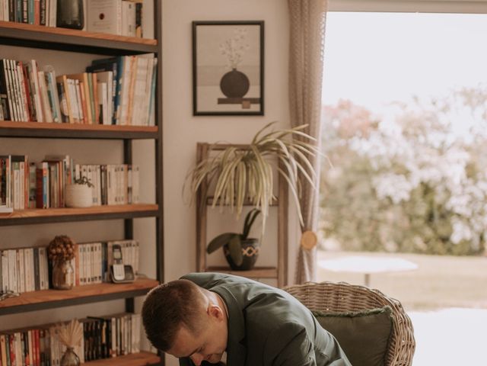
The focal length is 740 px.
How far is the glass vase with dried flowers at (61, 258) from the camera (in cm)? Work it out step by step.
Edge pixels: (61, 235), (61, 289)
Actual span across the line of sight ≈ 26.0 cm
Apparent span = 289 - 235 = 54 px
Depth = focal length × actual span / apparent span = 740 × 26.0 / 54 = 356.3 cm
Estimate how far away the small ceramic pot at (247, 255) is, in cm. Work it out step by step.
Edge pixels: (223, 253), (258, 253)
Actual span across the line of sight ≈ 19.0 cm
Apparent span = 258 - 223 = 35 px
Depth = focal length × actual span / apparent span = 740 × 19.0 / 35 = 401.7 cm
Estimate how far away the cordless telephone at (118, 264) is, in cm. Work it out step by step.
Edge pixels: (119, 244), (121, 283)
Actual span across the line of sight ≈ 20.0 cm
Apparent span = √((121 - 119)² + (283 - 244)²) = 39 px
Depth = focal length × actual span / apparent span = 740 × 20.0 / 39 = 379.5 cm
